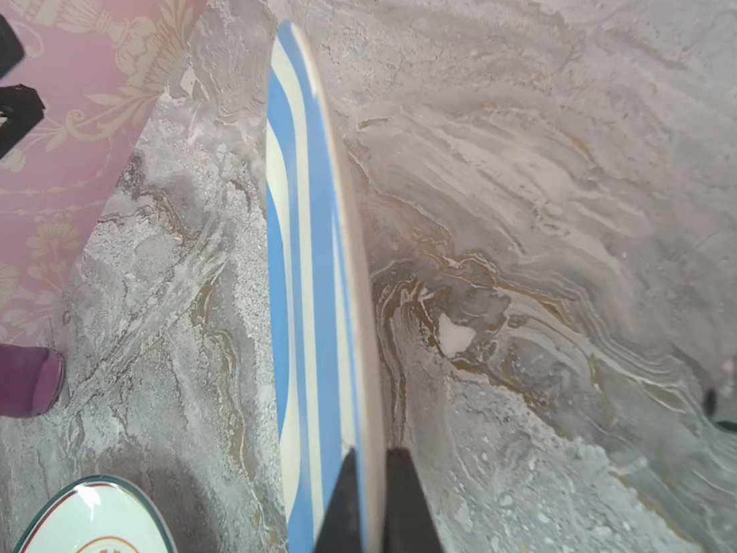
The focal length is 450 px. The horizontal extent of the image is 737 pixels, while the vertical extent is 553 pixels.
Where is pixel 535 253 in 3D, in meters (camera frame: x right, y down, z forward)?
(0.085, -0.012, 0.229)

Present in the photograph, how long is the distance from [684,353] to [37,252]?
569mm

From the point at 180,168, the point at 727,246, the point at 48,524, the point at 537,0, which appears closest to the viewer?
the point at 727,246

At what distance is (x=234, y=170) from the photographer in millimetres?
362

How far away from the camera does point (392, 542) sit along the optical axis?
0.246 feet

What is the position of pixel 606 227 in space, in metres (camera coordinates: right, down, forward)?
(0.114, -0.023, 0.215)

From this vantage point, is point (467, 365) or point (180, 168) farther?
point (180, 168)

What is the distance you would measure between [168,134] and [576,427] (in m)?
0.40

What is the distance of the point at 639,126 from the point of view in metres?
0.22

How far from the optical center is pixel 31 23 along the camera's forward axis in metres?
0.41

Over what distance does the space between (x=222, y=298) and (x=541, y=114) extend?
24.2 cm

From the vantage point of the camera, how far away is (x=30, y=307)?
500mm

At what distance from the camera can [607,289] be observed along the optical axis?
21.0 cm

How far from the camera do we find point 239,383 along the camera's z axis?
1.002 ft

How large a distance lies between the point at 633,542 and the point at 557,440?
41 mm

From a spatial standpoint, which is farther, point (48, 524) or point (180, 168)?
point (180, 168)

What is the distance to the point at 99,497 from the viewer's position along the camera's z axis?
315 millimetres

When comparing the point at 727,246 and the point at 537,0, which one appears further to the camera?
the point at 537,0

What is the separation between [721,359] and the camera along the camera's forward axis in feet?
0.60

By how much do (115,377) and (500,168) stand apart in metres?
0.33

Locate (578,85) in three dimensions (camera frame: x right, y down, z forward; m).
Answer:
(0.115, -0.098, 0.236)

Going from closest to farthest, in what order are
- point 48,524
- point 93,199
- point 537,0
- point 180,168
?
point 537,0, point 48,524, point 180,168, point 93,199

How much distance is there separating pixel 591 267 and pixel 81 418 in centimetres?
38.7
